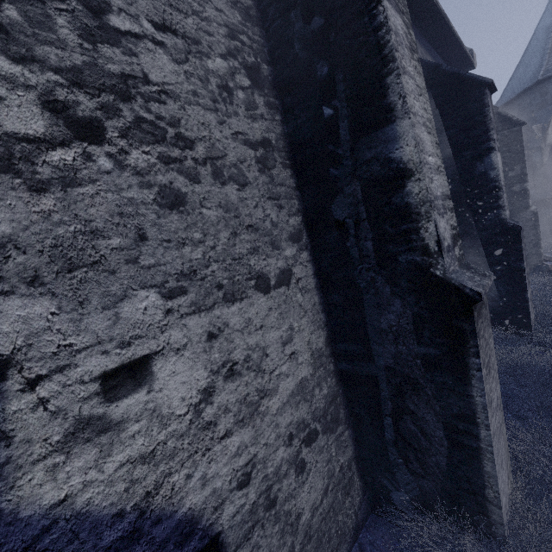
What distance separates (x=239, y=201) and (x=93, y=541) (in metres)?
2.00

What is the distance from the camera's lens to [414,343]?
215cm

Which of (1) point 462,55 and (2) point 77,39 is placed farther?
(1) point 462,55

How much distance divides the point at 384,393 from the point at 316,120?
242cm

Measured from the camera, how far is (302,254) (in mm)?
2490

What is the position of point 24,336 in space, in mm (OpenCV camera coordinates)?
(-1051, 254, 1153)

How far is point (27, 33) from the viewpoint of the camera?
4.14 ft

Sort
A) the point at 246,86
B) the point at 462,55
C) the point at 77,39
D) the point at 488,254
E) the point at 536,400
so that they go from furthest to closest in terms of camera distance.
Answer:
the point at 462,55 → the point at 488,254 → the point at 536,400 → the point at 246,86 → the point at 77,39

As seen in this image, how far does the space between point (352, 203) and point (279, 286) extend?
90 cm

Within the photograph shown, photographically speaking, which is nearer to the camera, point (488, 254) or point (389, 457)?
point (389, 457)

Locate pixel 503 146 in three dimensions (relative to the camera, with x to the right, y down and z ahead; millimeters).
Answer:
(6838, -3906, 8305)

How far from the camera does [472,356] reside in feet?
6.23

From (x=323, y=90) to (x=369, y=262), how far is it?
55.8 inches

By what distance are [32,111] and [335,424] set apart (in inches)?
119

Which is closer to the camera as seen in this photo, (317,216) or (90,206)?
(90,206)

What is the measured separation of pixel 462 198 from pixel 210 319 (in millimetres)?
5584

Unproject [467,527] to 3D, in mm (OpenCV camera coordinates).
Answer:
(1525, 1998, 2193)

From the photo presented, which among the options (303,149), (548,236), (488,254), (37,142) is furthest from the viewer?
(548,236)

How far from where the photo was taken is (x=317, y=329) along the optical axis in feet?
8.32

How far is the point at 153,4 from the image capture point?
1718 millimetres

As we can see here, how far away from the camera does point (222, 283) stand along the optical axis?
1861 millimetres

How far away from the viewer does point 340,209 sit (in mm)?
2326

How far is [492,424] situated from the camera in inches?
77.8
